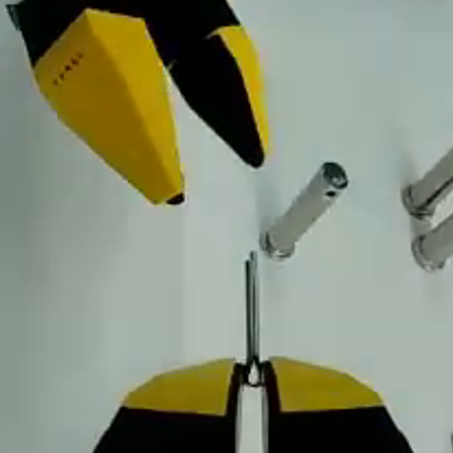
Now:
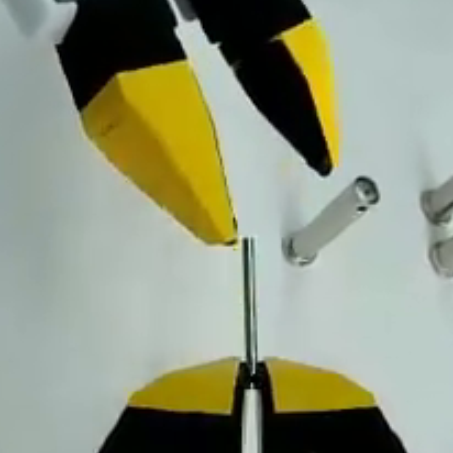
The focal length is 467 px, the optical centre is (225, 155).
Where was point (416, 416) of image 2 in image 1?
[413, 410]
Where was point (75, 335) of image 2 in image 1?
[56, 330]
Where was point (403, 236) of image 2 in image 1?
[384, 229]
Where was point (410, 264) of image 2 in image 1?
[393, 258]
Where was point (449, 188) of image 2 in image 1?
[429, 180]
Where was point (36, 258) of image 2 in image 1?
[17, 256]
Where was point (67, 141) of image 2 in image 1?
[47, 146]
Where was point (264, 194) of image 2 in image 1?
[242, 192]
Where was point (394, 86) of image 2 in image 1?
[372, 86]
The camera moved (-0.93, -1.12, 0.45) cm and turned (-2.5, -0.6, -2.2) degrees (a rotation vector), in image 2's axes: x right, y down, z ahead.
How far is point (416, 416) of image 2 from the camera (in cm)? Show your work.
Same point in image 1: (413, 410)
Lens distortion: too large to triangulate
Estimated depth ≈ 19.4 cm
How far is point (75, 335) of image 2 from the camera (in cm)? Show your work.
Same point in image 1: (56, 330)
Lens distortion: too large to triangulate
Estimated depth ≈ 17.0 cm
